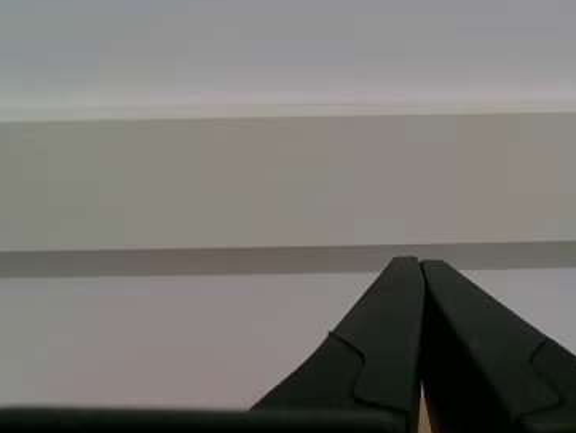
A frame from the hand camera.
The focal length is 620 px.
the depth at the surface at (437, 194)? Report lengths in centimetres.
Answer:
~47 centimetres
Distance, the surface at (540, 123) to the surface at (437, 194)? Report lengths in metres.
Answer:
~0.09 metres
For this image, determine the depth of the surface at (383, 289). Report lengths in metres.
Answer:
~0.09 metres
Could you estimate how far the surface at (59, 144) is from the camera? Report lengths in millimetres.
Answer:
~483 millimetres
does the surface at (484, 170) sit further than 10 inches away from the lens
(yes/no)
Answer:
yes
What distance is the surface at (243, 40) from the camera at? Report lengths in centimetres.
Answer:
~45 centimetres
